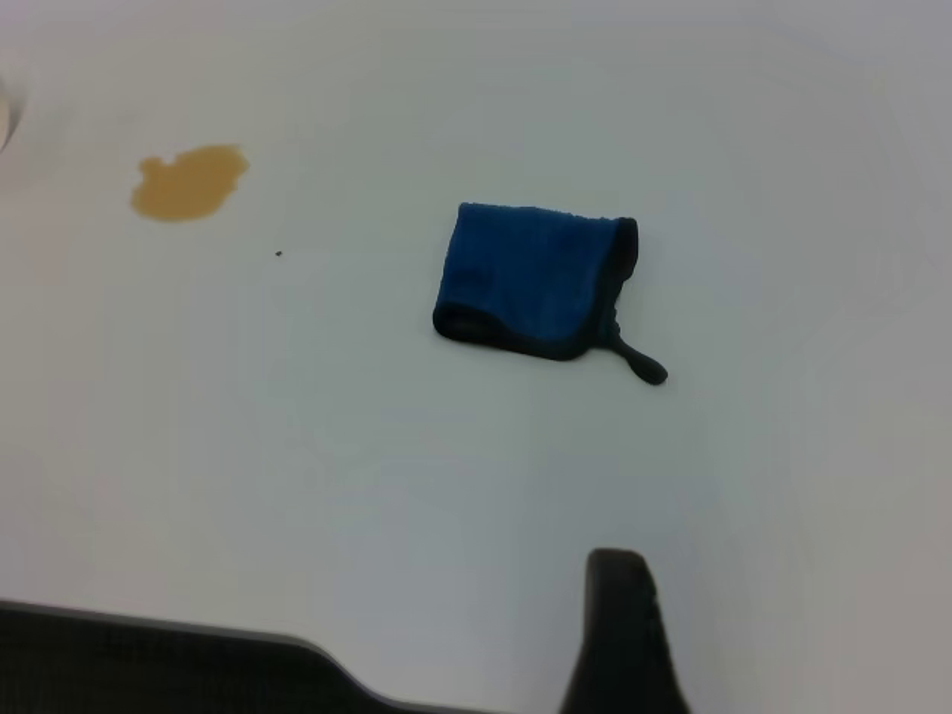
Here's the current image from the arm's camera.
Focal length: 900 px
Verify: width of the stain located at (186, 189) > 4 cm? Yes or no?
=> yes
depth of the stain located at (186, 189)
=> 61.4 cm
